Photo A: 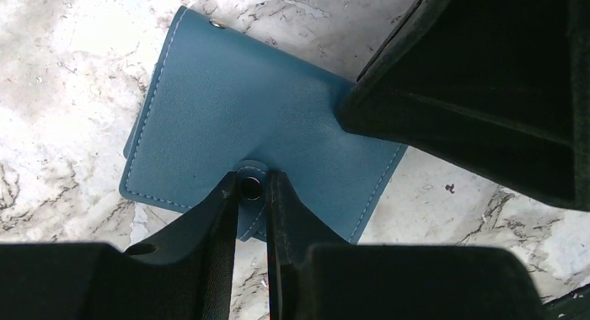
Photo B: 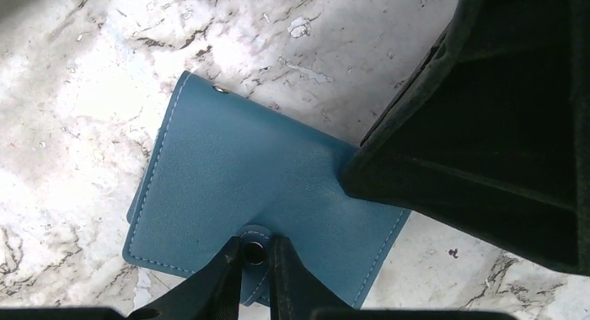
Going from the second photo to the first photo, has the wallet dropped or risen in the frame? Risen.
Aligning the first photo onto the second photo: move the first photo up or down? Down.
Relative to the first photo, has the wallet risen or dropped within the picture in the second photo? Dropped.
